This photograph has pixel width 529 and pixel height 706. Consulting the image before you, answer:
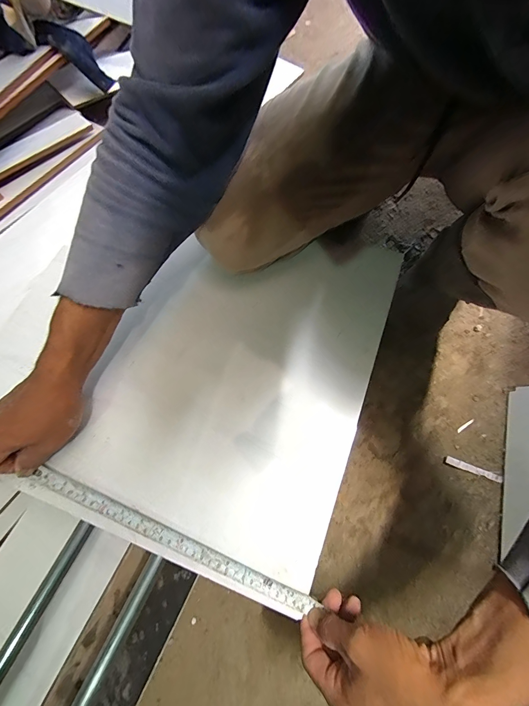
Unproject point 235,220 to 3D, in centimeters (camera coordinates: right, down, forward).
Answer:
(-3.2, -14.7, 33.7)

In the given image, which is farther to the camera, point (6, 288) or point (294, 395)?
point (6, 288)

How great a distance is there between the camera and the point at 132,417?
0.384 metres

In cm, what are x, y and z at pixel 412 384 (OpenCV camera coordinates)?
(25.7, 5.4, 52.7)

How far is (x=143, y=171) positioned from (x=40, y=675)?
1.875 feet

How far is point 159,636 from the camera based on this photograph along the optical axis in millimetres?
381

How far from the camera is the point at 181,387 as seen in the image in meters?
0.400

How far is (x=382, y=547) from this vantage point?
17.88 inches

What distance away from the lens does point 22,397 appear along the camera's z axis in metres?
0.302

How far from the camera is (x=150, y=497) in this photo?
1.140 ft

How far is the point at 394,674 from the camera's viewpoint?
0.244 metres

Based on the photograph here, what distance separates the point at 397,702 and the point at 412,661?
3.0 centimetres

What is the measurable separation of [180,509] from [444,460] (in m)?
0.416

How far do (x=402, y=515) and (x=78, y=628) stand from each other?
45.9cm

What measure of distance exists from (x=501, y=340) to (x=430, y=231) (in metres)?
0.264

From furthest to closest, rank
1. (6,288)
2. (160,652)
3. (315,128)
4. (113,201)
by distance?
(6,288), (160,652), (315,128), (113,201)

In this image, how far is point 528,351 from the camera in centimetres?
56.1

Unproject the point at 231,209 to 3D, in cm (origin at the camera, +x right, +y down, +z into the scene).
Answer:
(-3.7, -15.9, 33.5)

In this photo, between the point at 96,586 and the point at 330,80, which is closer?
the point at 330,80

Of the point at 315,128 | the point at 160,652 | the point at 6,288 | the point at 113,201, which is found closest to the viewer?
the point at 113,201

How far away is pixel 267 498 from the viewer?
352 millimetres

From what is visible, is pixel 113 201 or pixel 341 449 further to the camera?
pixel 341 449

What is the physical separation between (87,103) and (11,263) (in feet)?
1.139
